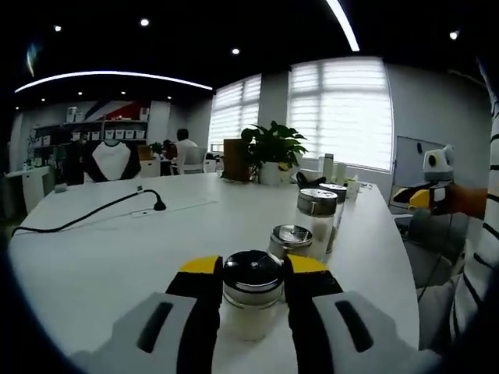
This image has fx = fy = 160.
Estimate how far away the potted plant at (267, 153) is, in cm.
89.6
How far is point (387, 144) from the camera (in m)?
1.590
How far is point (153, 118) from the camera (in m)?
3.891
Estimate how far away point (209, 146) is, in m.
4.221
